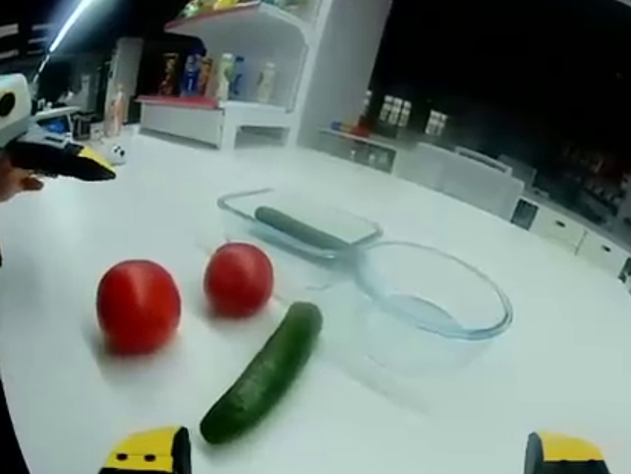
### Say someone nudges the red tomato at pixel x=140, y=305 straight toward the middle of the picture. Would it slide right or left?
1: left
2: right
2

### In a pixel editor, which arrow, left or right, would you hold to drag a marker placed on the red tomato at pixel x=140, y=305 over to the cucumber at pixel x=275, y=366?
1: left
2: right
2

